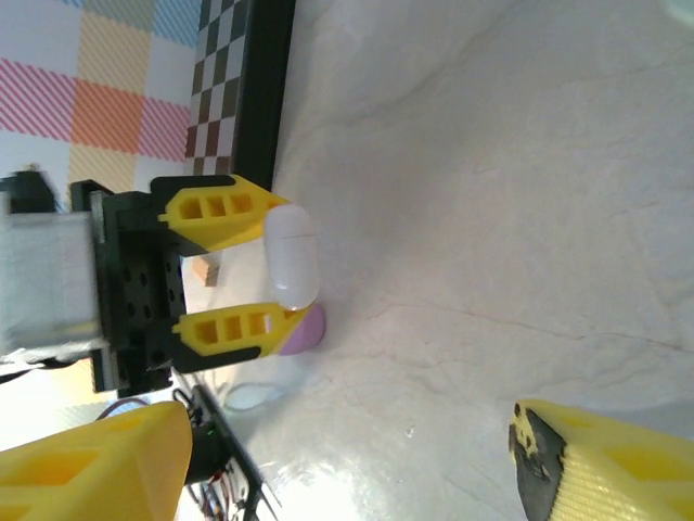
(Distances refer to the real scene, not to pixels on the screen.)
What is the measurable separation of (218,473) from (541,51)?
508 mm

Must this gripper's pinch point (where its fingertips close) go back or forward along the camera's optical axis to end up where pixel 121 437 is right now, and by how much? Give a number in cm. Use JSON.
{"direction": "back", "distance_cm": 2.0}

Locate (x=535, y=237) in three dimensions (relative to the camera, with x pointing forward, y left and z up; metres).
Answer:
(0.213, -0.097, 0.012)

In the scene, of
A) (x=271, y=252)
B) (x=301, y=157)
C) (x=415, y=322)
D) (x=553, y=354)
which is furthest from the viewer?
(x=301, y=157)

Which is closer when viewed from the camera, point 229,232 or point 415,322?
point 229,232

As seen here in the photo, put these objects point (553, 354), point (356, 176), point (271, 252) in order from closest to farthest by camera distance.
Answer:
point (271, 252) → point (553, 354) → point (356, 176)

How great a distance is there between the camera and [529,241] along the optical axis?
0.215m

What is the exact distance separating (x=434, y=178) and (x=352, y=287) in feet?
0.348

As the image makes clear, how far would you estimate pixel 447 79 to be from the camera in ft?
0.861

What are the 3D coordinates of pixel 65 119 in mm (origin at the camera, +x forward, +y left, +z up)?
(589, 386, 198)

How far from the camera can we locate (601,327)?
18.6 centimetres

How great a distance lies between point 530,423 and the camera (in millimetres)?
82

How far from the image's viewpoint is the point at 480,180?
240mm

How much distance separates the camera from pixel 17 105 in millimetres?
557

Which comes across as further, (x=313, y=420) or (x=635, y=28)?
(x=313, y=420)

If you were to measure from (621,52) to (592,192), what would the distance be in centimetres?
6.1

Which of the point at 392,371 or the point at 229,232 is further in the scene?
the point at 392,371

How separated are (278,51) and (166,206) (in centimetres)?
29.4

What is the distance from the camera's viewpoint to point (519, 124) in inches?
8.73

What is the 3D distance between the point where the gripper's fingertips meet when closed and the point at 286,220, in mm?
98

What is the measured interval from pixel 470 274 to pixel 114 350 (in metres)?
0.184

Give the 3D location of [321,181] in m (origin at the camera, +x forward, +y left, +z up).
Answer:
(0.371, 0.018, 0.070)

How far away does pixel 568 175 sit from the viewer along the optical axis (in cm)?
20.0

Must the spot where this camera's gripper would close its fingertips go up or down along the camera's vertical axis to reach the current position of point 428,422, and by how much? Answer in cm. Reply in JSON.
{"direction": "down", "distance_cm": 6.4}

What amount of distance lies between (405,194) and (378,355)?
0.371 ft

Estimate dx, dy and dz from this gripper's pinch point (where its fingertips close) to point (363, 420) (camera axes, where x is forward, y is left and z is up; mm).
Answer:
(218, -15, -81)

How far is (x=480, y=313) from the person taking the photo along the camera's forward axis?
0.774ft
